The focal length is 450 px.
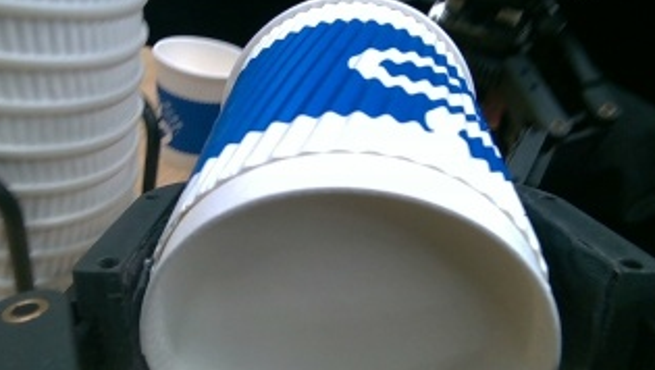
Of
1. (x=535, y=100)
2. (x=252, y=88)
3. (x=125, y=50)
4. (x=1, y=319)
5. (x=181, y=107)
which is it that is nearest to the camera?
(x=1, y=319)

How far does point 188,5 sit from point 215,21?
0.052 meters

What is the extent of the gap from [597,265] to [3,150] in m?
0.151

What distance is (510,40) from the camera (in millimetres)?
205

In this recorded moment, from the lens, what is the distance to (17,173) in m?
0.134

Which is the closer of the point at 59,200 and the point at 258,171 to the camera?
the point at 258,171

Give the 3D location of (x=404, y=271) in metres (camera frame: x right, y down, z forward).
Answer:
(0.011, 0.012, 0.065)

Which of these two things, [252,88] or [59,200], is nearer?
[252,88]

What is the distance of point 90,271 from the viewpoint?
64 mm

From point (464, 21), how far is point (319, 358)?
0.608ft

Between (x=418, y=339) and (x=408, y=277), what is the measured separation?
0.013 meters

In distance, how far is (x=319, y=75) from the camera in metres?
0.076

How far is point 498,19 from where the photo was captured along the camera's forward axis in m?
0.208

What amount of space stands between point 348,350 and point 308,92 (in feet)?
0.137

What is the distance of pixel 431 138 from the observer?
0.066 metres

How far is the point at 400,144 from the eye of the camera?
6.2 cm

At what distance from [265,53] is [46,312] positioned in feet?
0.203

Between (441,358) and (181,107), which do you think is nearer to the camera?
(441,358)

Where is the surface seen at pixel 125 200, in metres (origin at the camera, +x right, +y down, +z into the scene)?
(-0.082, 0.006, 0.177)

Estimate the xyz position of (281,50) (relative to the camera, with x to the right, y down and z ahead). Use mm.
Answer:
(-9, -27, 89)

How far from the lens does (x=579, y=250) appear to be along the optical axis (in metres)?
0.076

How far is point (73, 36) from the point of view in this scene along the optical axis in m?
0.122

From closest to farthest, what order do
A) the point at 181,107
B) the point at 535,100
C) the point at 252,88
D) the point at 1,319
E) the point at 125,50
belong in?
the point at 1,319 → the point at 252,88 → the point at 125,50 → the point at 535,100 → the point at 181,107
